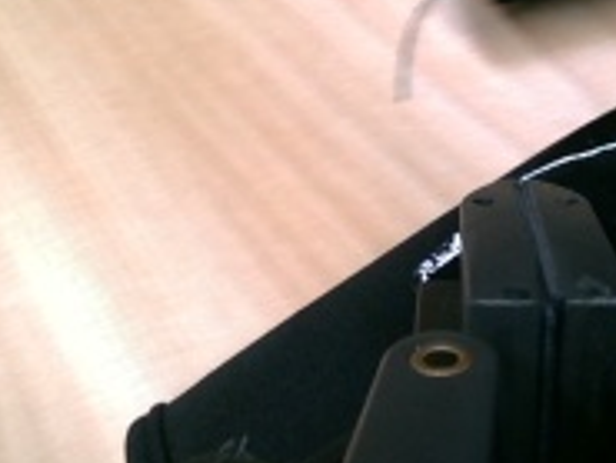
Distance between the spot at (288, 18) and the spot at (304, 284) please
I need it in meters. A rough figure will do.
0.05 metres
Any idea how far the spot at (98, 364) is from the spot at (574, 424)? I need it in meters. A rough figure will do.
0.08 metres
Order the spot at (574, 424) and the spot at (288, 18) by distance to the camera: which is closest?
The spot at (574, 424)
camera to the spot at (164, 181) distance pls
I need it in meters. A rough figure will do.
0.14 metres
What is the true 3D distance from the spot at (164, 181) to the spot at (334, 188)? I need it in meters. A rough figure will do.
0.03 metres
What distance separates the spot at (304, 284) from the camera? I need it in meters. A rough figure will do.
0.12 metres
